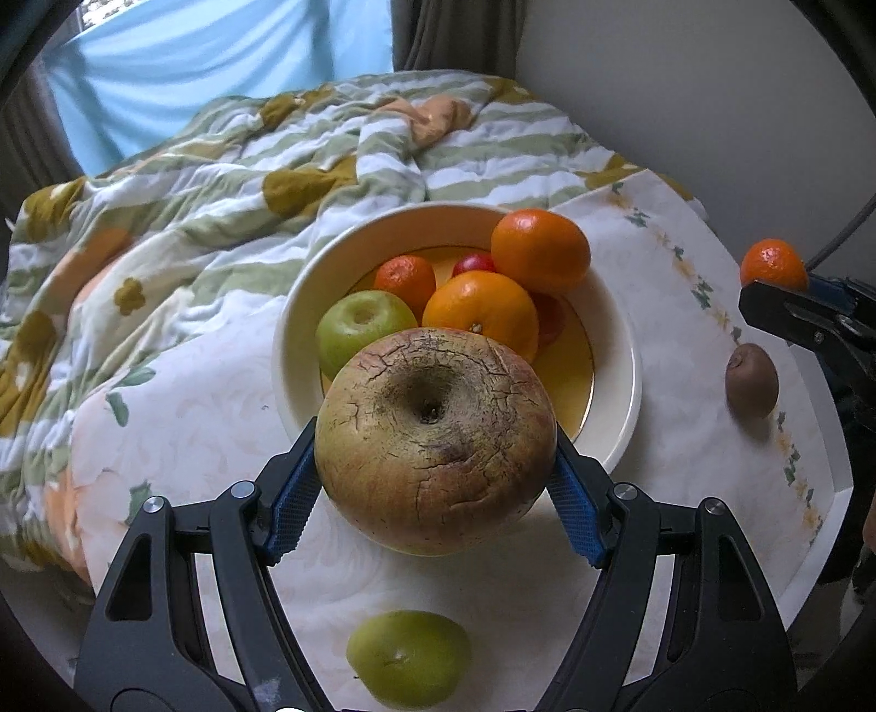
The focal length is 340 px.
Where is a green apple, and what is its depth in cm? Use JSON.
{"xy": [363, 317], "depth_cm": 14.9}
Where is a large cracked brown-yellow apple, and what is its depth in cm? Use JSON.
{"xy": [436, 443], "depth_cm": 7.4}
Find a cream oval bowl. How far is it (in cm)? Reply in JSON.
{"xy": [421, 226], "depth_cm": 21.7}
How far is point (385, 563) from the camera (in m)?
0.141
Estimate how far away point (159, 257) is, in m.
0.413
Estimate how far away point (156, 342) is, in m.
0.390
